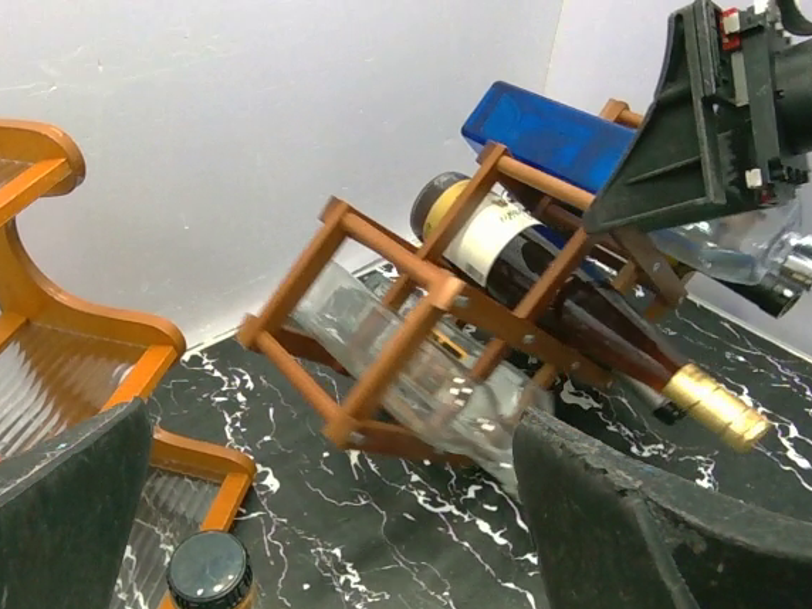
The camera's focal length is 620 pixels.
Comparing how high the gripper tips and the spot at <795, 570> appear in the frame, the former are higher.
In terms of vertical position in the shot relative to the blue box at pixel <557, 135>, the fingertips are further down.
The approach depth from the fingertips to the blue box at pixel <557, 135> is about 15 inches.
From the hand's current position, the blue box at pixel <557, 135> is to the right.
